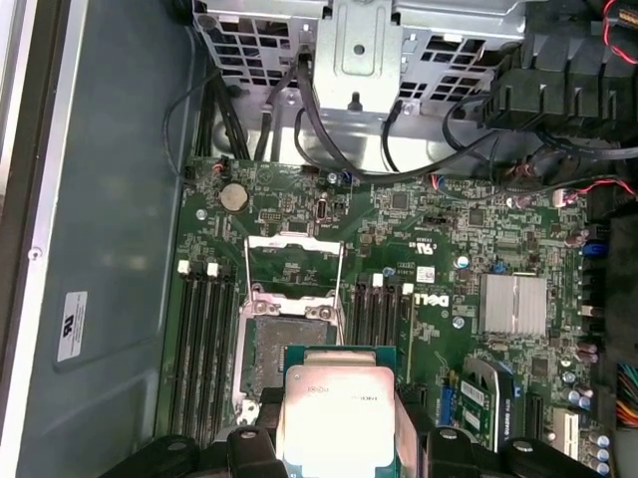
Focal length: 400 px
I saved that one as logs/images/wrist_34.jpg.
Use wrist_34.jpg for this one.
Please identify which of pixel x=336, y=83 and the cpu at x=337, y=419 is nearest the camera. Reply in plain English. Between pixel x=336, y=83 and the cpu at x=337, y=419, the one that comes first in depth is the cpu at x=337, y=419.
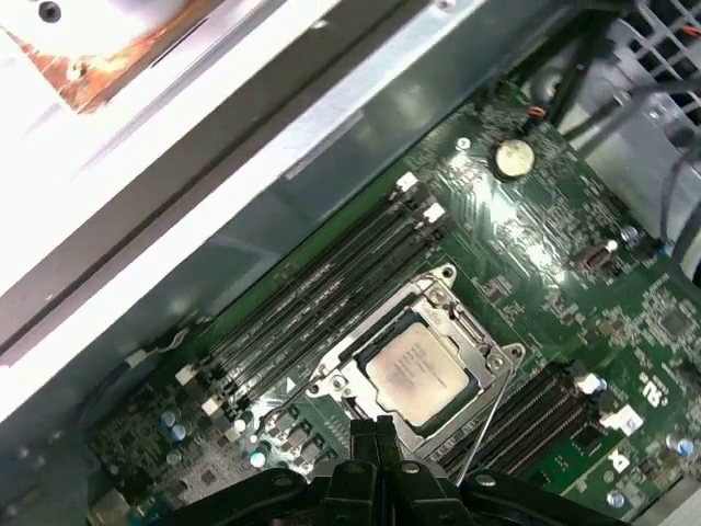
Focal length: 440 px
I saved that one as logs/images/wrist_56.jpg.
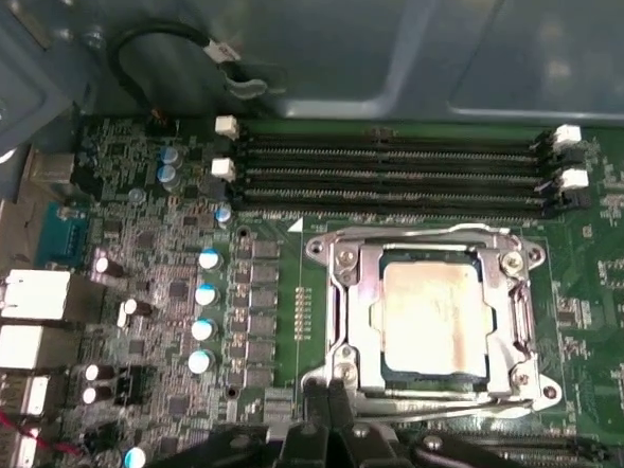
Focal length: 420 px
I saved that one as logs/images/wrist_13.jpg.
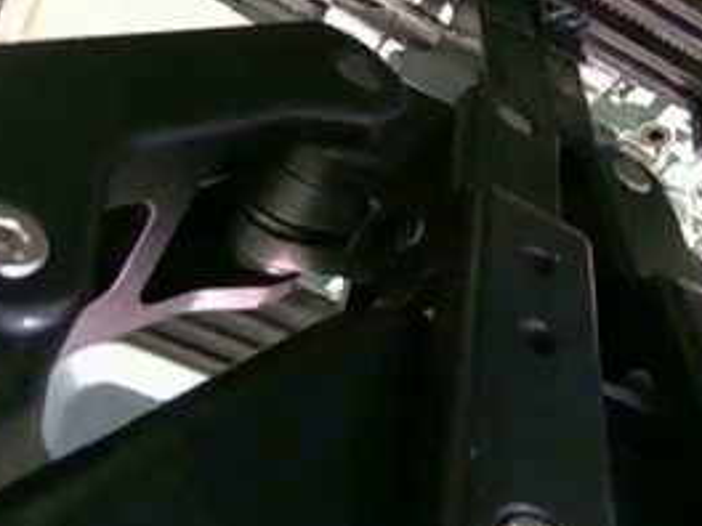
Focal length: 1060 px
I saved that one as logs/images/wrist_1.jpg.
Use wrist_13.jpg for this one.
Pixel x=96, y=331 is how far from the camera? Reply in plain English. The estimated depth of pixel x=96, y=331 from the camera is 17.1 centimeters.
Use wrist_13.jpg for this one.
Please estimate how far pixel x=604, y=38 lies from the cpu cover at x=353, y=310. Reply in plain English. Between pixel x=604, y=38 and the cpu cover at x=353, y=310, the distance is 13.3 centimeters.
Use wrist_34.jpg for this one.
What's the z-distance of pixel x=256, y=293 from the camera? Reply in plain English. Along the camera's viewing axis, pixel x=256, y=293 is 28.4 centimeters out.
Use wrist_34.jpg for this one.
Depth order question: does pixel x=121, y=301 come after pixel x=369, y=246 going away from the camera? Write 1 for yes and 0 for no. 0
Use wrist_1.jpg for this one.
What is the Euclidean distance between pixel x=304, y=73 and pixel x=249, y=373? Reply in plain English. The estimated distance from pixel x=249, y=373 to pixel x=304, y=73 is 4.0 centimeters.
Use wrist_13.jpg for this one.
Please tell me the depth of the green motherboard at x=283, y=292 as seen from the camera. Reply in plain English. The camera is separated from the green motherboard at x=283, y=292 by 17.7 centimeters.
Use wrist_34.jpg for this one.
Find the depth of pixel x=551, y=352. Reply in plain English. The range from the camera to pixel x=551, y=352 is 28.5 centimeters.
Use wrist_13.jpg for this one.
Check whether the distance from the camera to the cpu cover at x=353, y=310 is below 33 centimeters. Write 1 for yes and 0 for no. 1
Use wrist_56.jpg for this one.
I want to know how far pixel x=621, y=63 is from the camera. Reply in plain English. The distance from the camera to pixel x=621, y=63 is 24.7 centimeters.
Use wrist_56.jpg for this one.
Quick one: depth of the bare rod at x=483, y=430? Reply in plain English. From where the picture was taken, the bare rod at x=483, y=430 is about 22.7 centimeters away.
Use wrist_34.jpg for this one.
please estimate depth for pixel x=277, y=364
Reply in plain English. The camera is separated from pixel x=277, y=364 by 28.1 centimeters.
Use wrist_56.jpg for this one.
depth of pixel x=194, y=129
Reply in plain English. Pixel x=194, y=129 lies at roughly 8.4 centimeters from the camera.
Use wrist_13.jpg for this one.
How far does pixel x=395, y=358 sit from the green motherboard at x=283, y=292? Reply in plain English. The vector from the green motherboard at x=283, y=292 to pixel x=395, y=358 has a length of 5.2 centimeters.
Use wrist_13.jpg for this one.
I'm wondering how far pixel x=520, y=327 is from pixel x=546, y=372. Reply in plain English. A straight line from pixel x=546, y=372 to pixel x=520, y=327 would be 2.1 centimeters long.
